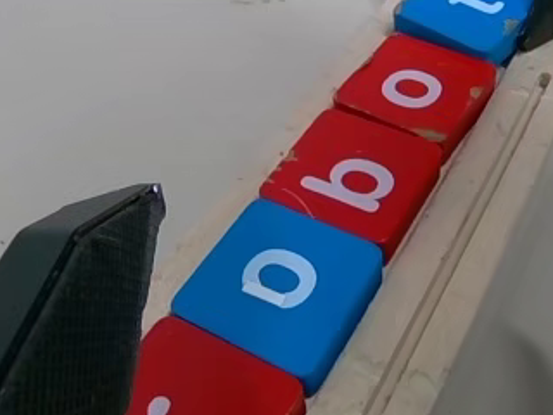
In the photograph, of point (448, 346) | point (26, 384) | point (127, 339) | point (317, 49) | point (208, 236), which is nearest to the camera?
point (26, 384)

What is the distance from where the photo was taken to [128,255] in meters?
0.091

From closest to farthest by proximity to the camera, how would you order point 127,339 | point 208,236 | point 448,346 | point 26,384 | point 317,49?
point 26,384
point 127,339
point 448,346
point 208,236
point 317,49

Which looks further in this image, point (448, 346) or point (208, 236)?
point (208, 236)

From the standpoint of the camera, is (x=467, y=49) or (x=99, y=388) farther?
(x=467, y=49)

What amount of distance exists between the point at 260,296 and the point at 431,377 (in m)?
0.035

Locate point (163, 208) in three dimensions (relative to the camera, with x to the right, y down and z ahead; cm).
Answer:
(-1.7, 0.0, 10.6)

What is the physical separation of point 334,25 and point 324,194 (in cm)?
7.7

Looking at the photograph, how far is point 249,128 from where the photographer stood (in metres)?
0.177

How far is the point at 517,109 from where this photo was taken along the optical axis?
6.48 inches

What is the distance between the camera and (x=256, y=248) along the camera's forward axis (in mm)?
137

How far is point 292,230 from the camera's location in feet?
0.458

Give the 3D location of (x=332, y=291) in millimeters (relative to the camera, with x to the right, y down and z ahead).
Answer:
(11, 16, 130)

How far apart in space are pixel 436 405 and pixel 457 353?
0.44 inches

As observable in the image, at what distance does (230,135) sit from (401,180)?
50 millimetres

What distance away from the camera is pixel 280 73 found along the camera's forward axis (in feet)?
0.622

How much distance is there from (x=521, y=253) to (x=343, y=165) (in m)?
0.043

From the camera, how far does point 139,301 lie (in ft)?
0.311

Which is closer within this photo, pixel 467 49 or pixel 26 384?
pixel 26 384

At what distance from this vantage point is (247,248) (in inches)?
5.42

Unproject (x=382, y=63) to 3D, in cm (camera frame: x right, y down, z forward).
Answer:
(2.7, -3.7, 17.0)

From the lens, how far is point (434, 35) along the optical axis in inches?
6.84
